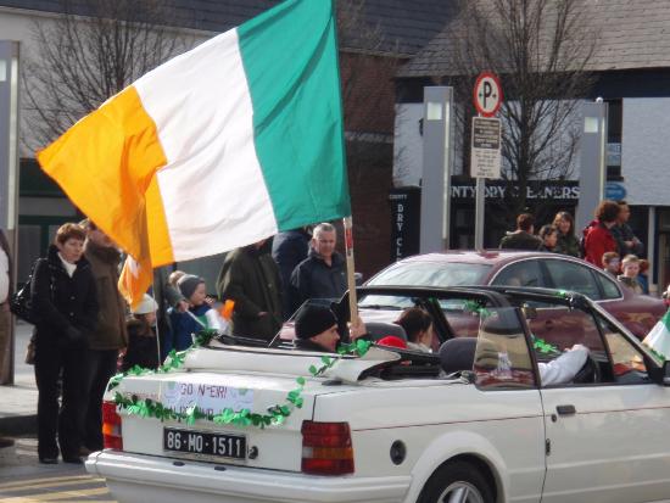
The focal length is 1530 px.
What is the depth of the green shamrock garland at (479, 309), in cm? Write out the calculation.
Edge pixels: (463, 304), (490, 314)
Actual size ≈ 16.4 cm
Size in the image = √((490 − 463)² + (314 − 304)²) = 29 px
Depth = focal length × actual size / size in the image = 1530 × 16.4 / 29 = 865.2 cm
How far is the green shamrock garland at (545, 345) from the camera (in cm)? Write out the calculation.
Edge pixels: (531, 336), (559, 352)
Actual size ≈ 20.2 cm
Size in the image = √((559 − 531)² + (352 − 336)²) = 32 px
Depth = focal length × actual size / size in the image = 1530 × 20.2 / 32 = 965.8 cm
